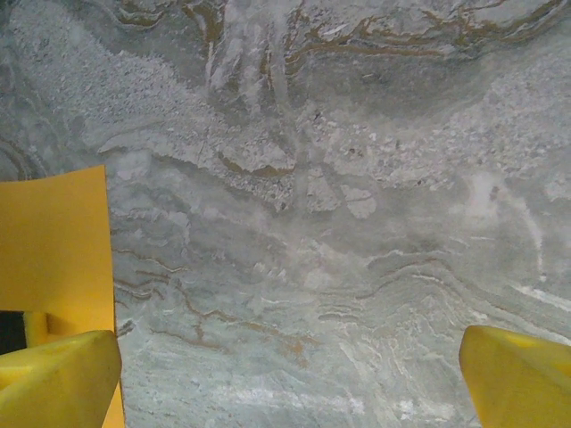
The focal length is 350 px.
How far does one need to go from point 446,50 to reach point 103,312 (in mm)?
215

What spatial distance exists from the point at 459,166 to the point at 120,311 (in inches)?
7.24

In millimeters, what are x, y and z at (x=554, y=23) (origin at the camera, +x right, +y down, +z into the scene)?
(96, -68, 124)

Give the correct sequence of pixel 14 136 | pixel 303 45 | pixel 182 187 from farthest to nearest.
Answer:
1. pixel 14 136
2. pixel 182 187
3. pixel 303 45

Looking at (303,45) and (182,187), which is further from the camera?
(182,187)

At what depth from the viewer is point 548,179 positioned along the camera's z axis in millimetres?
124

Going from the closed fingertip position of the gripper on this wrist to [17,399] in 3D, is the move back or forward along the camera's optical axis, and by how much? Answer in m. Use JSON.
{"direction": "back", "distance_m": 0.033}

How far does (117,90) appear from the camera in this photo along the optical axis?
19.6 cm

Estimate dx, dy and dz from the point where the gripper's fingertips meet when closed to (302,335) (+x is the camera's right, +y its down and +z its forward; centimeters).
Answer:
(0.6, 1.9, 6.2)

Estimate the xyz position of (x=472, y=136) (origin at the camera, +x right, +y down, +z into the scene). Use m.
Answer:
(0.071, -0.030, 0.132)

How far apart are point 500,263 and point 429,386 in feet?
0.182

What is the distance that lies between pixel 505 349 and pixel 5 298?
277 millimetres

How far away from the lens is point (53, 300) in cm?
21.0

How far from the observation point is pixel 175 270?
180 mm

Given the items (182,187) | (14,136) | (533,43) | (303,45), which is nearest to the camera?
(533,43)

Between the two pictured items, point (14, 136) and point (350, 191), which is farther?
point (14, 136)

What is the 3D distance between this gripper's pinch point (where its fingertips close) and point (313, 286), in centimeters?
6.1

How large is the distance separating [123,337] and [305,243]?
0.389 ft

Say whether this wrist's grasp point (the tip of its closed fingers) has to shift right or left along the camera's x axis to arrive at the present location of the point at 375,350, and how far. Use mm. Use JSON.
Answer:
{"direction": "right", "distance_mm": 36}

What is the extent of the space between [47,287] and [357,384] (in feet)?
0.625

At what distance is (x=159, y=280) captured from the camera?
183mm

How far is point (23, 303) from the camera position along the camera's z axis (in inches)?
8.64

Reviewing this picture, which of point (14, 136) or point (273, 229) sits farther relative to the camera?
point (14, 136)

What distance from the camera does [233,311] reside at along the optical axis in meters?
0.167

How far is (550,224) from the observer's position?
12.3 cm

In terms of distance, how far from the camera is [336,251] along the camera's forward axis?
0.150m

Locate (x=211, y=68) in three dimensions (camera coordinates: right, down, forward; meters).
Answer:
(-0.038, -0.073, 0.174)
